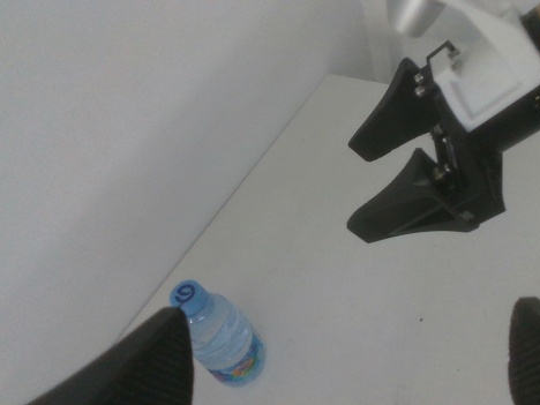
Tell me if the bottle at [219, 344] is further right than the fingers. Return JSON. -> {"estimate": false}
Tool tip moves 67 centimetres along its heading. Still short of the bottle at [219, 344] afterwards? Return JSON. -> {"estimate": false}
